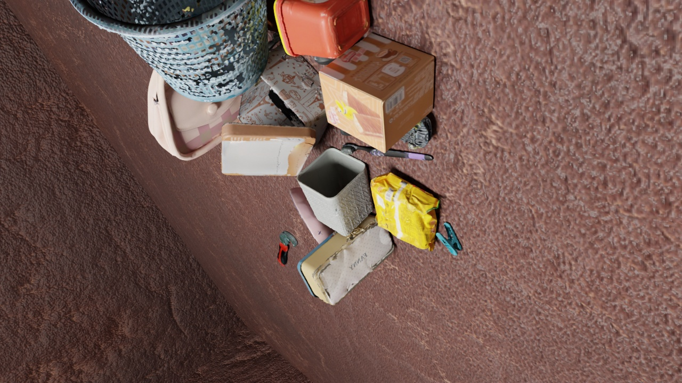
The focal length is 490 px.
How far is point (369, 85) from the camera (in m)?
0.527
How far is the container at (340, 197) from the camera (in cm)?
83.0
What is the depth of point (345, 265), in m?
0.832
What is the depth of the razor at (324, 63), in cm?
66.2
